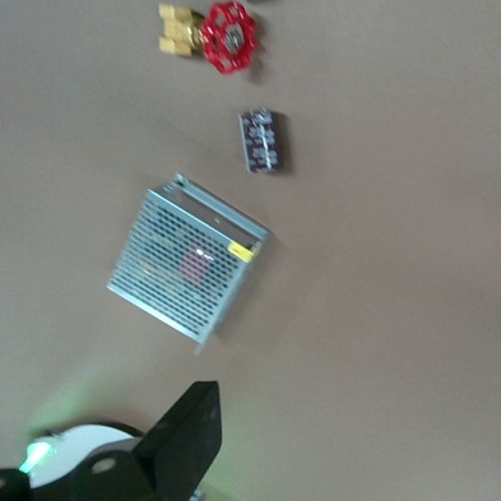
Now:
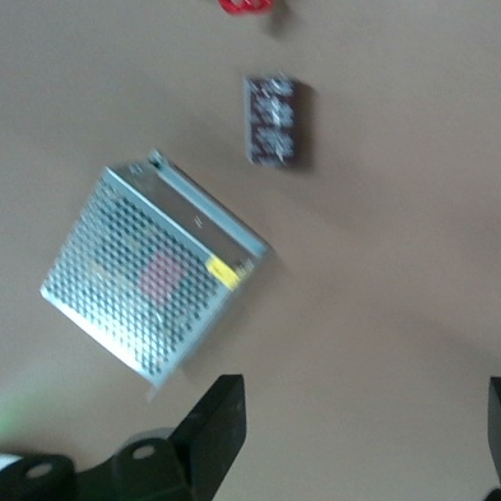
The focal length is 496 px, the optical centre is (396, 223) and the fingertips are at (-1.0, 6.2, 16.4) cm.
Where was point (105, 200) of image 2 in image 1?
[150, 213]
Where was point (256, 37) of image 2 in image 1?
[242, 86]
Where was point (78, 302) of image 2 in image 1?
[136, 290]
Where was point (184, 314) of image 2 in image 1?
[215, 286]
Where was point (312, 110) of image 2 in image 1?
[288, 130]
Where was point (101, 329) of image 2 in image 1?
[155, 307]
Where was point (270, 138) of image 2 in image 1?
[262, 153]
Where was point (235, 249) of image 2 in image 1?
[245, 236]
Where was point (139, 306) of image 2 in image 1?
[181, 285]
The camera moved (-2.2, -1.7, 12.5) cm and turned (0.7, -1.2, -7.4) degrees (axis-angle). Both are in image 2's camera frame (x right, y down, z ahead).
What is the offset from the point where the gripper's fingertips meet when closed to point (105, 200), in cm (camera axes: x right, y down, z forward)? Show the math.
Match in image 1: (150, 213)
Lens distortion: small
Without the rotation = (150, 213) rotated by (-0.7, 1.2, 7.4) degrees = (166, 189)
Shift in x = 166 - 105 = 61 px
Pixels from centre = 166 - 396 = -230 px
Depth = (focal length * move right - pixels from centre * move ahead) / shift = (496 * (-2.2) - (-230) * 12.5) / 61 = (-1091.2 - (-2875)) / 61 = 1783.8 / 61 = 29.2 cm
Right of the camera ≈ -17.3 cm
Down from the camera ≈ -1.4 cm
Offset = (right, down, depth) - fingertips = (-17.3, -1.4, 29.2) - (-1.0, 6.2, 16.4) = (-16.3, -7.6, 12.8) cm
Between the fingers? no
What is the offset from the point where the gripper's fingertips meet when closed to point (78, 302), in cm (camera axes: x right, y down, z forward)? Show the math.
Match in image 1: (136, 290)
Lens distortion: small
Without the rotation = (136, 290) rotated by (-0.7, 1.2, 7.4) degrees = (142, 262)
Shift in x = 142 - 78 = 64 px
Pixels from centre = 142 - 396 = -254 px
Depth = (focal length * move right - pixels from centre * move ahead) / shift = (496 * (-2.2) - (-254) * 12.5) / 64 = (-1091.2 - (-3175)) / 64 = 2083.8 / 64 = 32.6 cm
Right of the camera ≈ -21.1 cm
Down from the camera ≈ 5.3 cm
Offset = (right, down, depth) - fingertips = (-21.1, 5.3, 32.6) - (-1.0, 6.2, 16.4) = (-20.1, -0.9, 16.2) cm
Between the fingers? no
